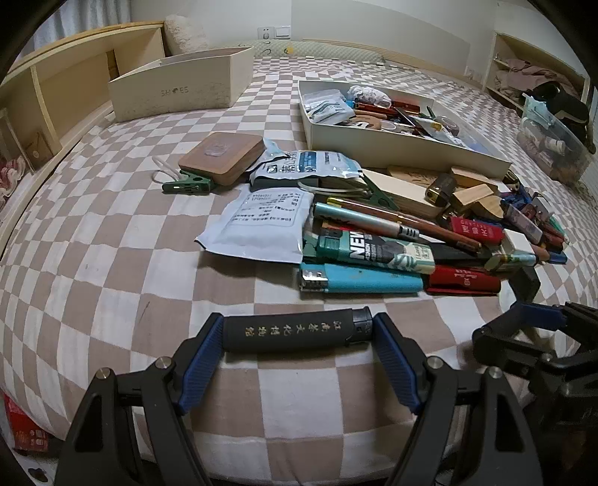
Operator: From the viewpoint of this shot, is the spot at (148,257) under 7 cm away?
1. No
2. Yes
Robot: 1. No
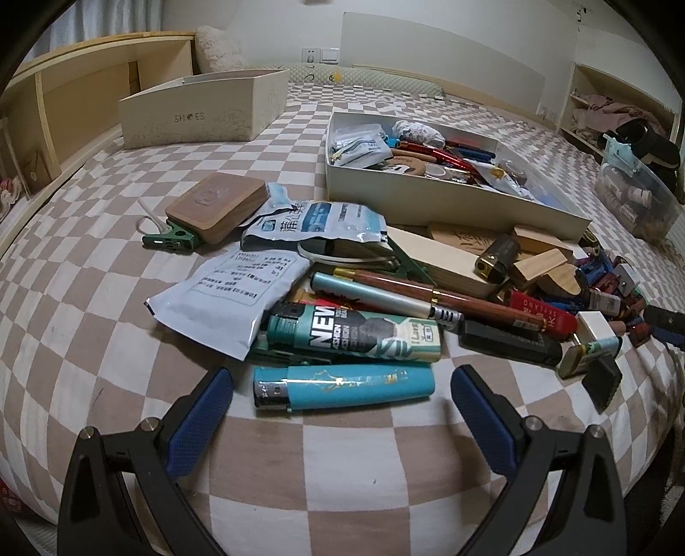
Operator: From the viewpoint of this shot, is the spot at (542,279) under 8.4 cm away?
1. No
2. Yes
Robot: 1. No
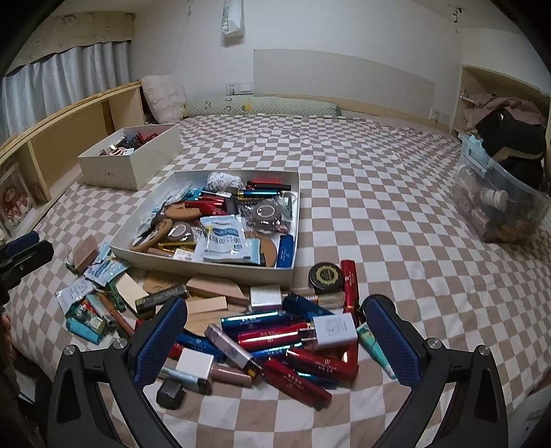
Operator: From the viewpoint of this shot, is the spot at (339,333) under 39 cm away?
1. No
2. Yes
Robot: 2. Yes
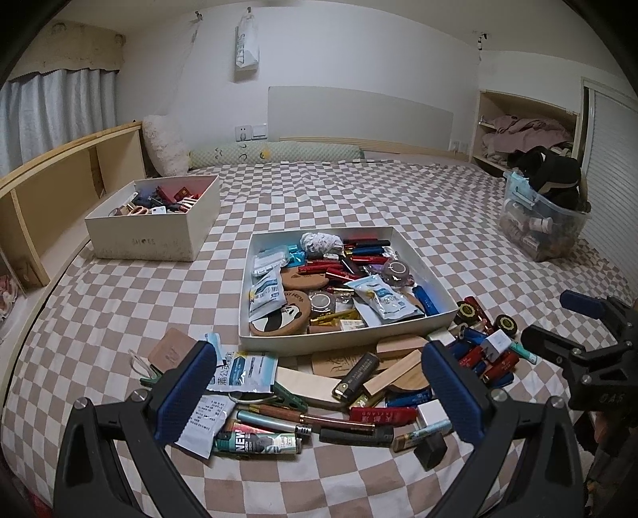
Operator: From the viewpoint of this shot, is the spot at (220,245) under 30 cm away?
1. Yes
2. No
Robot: 2. No
